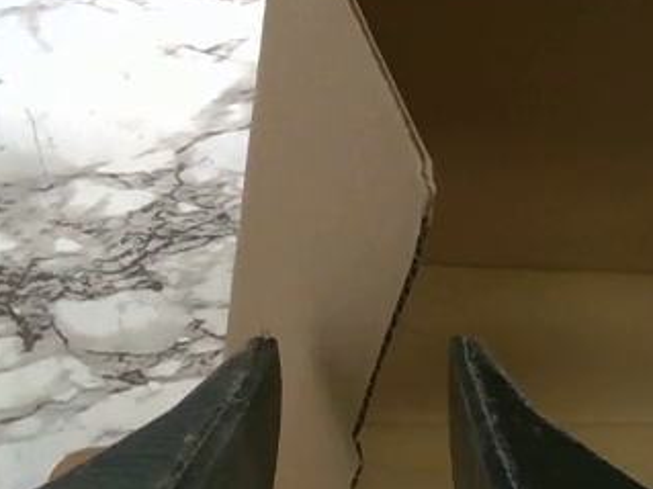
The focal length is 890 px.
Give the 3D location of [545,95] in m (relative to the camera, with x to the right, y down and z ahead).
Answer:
(0.060, -0.041, 0.237)

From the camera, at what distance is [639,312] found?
0.314 meters

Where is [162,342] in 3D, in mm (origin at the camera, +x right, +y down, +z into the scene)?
(-49, 30, 276)

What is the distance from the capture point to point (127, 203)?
12.01 inches

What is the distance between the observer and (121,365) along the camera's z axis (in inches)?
10.61

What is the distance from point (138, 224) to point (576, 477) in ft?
0.766

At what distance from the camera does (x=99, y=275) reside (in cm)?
28.6

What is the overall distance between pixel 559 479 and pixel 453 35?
15.3 cm

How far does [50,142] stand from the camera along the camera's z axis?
314 millimetres

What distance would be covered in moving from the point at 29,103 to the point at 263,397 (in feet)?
0.736

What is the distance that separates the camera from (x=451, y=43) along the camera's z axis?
0.220 meters

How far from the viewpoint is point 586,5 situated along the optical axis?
0.688 ft

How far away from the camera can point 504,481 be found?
0.086 meters

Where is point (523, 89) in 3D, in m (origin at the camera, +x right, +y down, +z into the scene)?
(0.053, -0.042, 0.234)

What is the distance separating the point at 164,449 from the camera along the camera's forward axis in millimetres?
97
